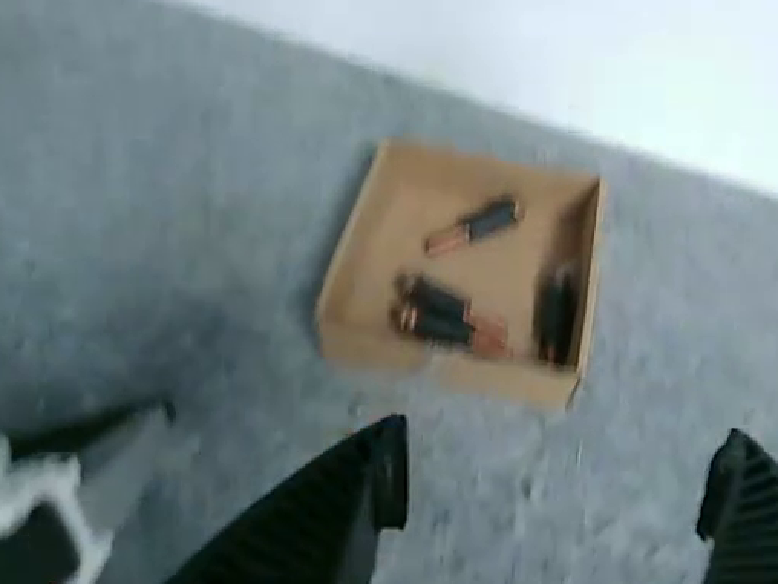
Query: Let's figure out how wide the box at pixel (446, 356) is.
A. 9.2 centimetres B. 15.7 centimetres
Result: B
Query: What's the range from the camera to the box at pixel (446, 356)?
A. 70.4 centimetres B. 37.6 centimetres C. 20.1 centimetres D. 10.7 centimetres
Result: B
